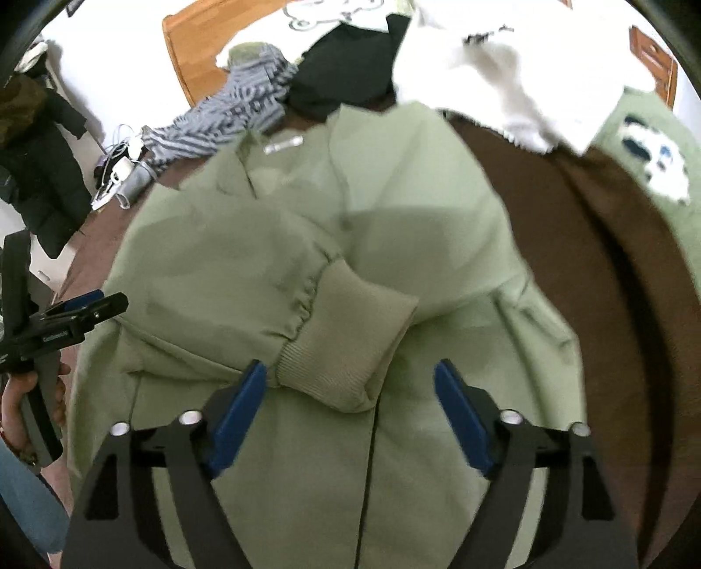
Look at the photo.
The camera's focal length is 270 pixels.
### how much deeper in the frame is the point at (244,88) than the point at (486,214)
I need it in cm. Answer in JSON.
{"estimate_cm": 20}

### Which is the more distant of the point at (406,353) and the point at (341,208)? Answer in JSON.
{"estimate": "point at (341,208)"}

### From where this photo was taken, how far away is the point at (370,506) (cm)? Answer in JSON.
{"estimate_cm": 12}

